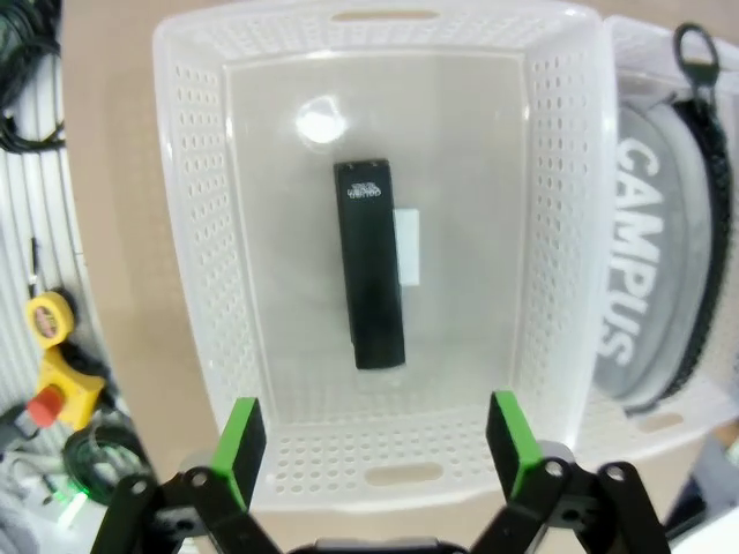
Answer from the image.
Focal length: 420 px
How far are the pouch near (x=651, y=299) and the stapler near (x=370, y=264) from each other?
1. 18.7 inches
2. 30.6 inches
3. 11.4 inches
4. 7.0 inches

4

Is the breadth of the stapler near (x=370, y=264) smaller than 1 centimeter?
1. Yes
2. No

2

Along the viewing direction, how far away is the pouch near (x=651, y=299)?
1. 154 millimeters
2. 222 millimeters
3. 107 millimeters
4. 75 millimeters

2

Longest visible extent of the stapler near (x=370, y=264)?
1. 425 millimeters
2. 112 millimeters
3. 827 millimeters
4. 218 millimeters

2

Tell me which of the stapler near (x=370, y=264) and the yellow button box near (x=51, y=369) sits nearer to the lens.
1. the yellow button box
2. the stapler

2

